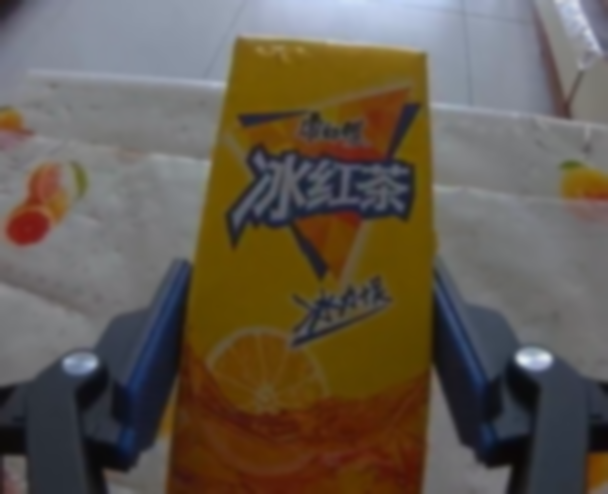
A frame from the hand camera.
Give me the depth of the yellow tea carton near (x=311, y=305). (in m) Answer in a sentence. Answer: The yellow tea carton near (x=311, y=305) lies at roughly 0.105 m from the camera.
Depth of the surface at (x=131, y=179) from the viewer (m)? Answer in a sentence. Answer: In camera coordinates, the surface at (x=131, y=179) has a depth of 0.330 m.
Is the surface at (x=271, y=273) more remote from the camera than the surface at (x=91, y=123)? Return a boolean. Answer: False
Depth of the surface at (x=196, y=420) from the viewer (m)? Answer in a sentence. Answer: From the lens, the surface at (x=196, y=420) is about 0.099 m away.
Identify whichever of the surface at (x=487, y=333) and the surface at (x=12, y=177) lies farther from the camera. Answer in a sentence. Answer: In this photo, of the surface at (x=487, y=333) and the surface at (x=12, y=177), the more distant one is the surface at (x=12, y=177).
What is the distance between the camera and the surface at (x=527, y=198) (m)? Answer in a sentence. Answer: Along the camera's viewing axis, the surface at (x=527, y=198) is 0.305 m out.
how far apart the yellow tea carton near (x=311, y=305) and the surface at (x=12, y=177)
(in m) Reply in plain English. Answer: Straight-line distance, the yellow tea carton near (x=311, y=305) to the surface at (x=12, y=177): 0.333 m.
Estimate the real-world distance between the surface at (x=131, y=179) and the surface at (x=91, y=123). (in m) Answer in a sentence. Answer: The distance of the surface at (x=131, y=179) from the surface at (x=91, y=123) is about 0.076 m.
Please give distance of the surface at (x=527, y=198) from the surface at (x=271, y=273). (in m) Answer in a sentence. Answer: From the surface at (x=527, y=198) to the surface at (x=271, y=273) it is 0.257 m.
